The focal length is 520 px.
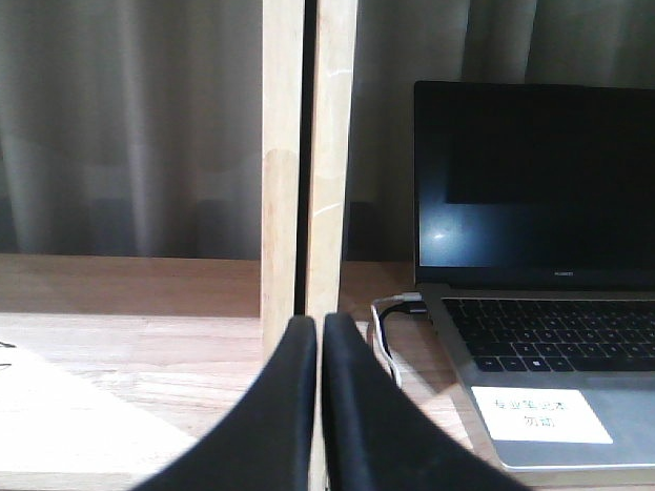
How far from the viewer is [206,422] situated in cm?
36.1

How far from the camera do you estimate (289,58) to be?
0.706 ft

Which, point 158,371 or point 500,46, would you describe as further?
point 500,46

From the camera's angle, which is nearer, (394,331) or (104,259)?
(394,331)

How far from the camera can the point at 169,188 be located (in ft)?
2.035

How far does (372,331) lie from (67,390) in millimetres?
243

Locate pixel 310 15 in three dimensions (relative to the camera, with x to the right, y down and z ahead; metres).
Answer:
(-0.007, -0.096, 0.214)

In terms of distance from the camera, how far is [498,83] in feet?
1.911

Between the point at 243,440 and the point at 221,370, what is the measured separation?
35.2 centimetres

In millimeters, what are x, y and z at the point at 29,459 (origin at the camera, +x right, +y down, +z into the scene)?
(-183, 132, 328)

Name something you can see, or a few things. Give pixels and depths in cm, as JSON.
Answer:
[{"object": "grey curtain", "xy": [122, 128], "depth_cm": 59.5}]

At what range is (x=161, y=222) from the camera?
0.632m

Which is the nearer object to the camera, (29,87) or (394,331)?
(394,331)

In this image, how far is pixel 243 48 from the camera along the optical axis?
0.571m

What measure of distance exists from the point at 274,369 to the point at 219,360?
346 millimetres

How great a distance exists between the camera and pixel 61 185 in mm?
612

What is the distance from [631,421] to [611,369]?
0.178 ft

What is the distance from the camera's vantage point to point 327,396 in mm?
104
